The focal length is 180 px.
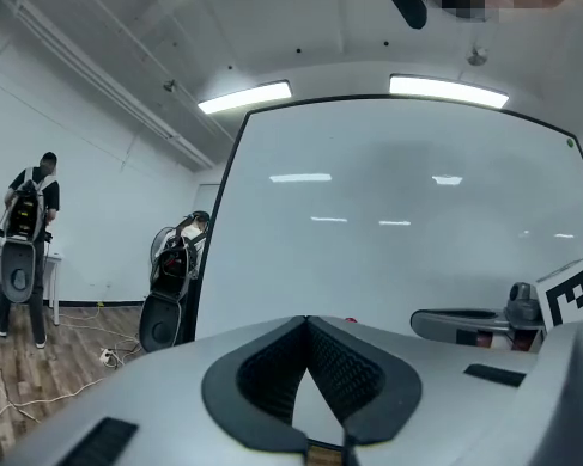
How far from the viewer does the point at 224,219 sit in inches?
18.87

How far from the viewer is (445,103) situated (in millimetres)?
309

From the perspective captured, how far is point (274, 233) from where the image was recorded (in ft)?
1.358

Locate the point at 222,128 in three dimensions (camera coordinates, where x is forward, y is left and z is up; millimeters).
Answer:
(2669, 1179, 1708)

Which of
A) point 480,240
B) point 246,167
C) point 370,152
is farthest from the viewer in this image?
point 246,167

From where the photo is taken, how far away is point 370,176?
35.7cm

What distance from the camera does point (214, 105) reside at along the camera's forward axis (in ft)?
6.115

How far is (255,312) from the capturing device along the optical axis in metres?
0.391

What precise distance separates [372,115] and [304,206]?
30.1cm

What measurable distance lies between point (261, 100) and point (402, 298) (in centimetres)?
221.3

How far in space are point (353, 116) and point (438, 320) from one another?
0.479 m

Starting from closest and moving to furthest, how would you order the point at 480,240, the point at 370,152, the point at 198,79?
the point at 480,240, the point at 370,152, the point at 198,79

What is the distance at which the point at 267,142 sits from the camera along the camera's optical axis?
1.598 ft

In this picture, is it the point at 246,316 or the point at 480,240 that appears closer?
the point at 480,240

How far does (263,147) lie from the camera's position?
48.8 cm

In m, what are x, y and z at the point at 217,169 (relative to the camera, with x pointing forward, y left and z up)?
(3.465, 1.524, 1.282)

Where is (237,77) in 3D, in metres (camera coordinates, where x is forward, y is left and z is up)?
(2.257, 0.909, 2.420)

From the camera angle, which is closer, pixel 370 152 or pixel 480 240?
pixel 480 240

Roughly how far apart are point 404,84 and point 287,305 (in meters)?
1.946

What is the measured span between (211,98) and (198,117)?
118.7cm

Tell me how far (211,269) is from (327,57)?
2.721m

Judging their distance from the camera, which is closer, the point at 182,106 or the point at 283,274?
the point at 283,274

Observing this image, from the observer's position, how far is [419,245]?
0.960ft
